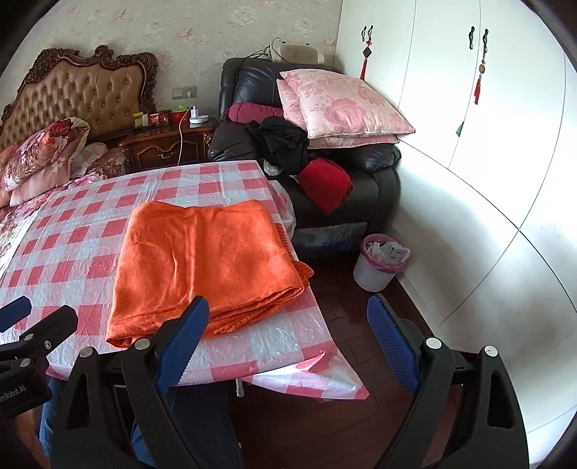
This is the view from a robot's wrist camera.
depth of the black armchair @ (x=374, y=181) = 976 mm
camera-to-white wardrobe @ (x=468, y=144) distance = 609 mm
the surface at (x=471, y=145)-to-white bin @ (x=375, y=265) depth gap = 360 mm
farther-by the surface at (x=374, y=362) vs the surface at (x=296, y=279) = 540 mm
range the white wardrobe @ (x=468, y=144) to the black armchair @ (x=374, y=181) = 487 mm
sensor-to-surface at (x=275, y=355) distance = 255 mm
